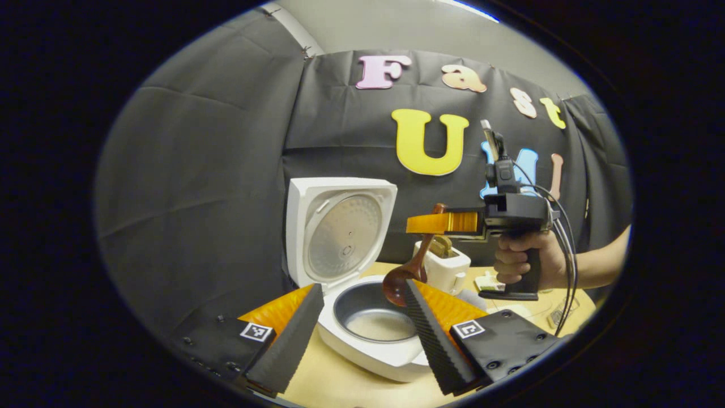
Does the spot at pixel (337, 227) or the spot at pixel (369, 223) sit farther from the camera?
The spot at pixel (369, 223).

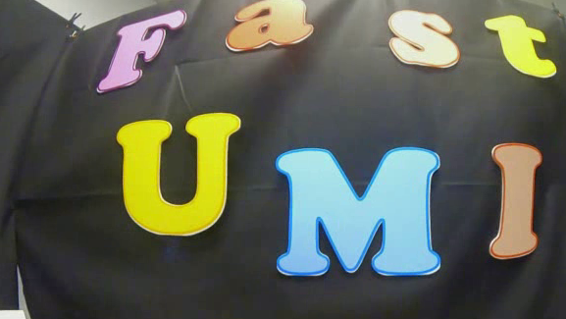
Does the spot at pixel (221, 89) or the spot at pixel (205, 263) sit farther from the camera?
The spot at pixel (221, 89).

